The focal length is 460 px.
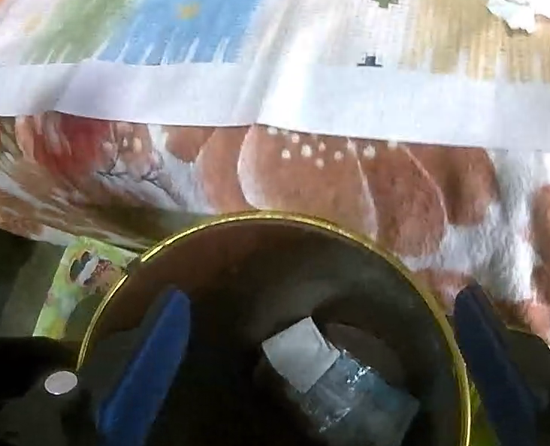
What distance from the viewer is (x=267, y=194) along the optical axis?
0.883ft

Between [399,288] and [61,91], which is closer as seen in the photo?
[399,288]

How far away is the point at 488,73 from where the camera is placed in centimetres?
21.8

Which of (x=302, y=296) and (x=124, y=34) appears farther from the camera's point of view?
(x=302, y=296)

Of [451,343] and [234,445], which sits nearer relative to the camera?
[451,343]

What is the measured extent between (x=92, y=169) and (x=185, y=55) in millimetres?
108

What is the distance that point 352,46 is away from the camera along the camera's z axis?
248 mm

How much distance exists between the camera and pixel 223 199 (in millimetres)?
284

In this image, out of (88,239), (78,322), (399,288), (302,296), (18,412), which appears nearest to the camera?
(18,412)

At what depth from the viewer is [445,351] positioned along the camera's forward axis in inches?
9.24

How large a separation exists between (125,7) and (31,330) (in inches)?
32.36

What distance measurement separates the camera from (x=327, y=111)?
24.0 centimetres

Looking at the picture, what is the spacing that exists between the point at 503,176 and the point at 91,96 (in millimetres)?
268

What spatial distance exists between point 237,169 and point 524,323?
20.5 centimetres

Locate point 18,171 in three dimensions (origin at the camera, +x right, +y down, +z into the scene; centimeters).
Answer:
(-23.8, -4.1, 37.7)

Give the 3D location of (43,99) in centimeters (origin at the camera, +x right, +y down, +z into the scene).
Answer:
(-18.2, -9.1, 31.8)

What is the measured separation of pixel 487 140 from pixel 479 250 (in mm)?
62

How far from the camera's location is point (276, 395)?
477 millimetres

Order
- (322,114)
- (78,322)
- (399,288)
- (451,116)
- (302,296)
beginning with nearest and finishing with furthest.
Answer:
(451,116), (322,114), (399,288), (302,296), (78,322)

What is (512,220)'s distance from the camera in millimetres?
215

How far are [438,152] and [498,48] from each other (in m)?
0.074

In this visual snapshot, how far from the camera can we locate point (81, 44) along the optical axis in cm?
32.9

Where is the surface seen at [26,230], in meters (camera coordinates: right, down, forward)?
(-0.443, 0.022, 0.739)
